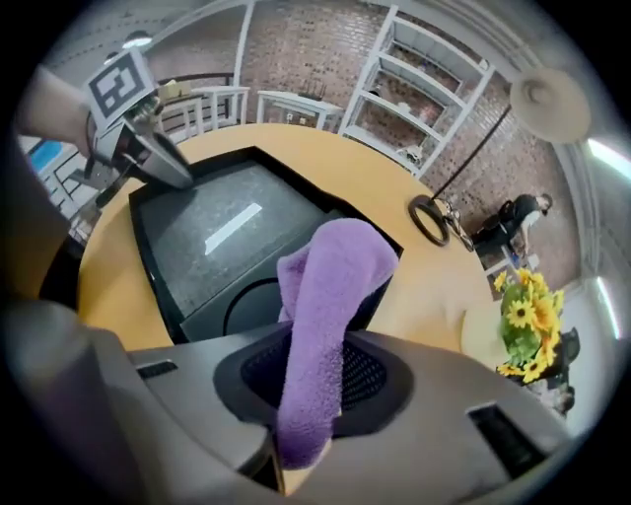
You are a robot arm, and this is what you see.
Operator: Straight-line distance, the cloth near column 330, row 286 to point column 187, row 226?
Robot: 0.18 m
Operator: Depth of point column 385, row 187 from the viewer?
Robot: 0.34 m
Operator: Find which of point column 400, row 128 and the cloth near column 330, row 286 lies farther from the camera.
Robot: point column 400, row 128
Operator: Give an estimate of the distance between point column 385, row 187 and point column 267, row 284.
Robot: 0.36 m
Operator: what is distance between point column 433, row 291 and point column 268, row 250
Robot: 0.27 m
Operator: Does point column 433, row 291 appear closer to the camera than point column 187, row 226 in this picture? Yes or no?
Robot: no
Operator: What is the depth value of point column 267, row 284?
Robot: 0.12 m
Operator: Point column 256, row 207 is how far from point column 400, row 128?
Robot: 2.24 m
